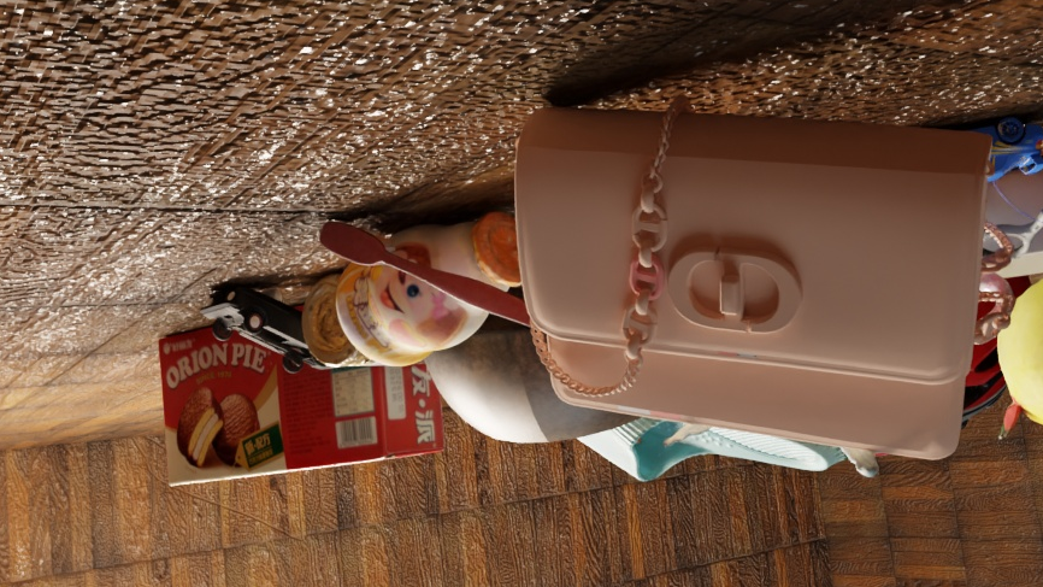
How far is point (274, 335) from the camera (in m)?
0.668
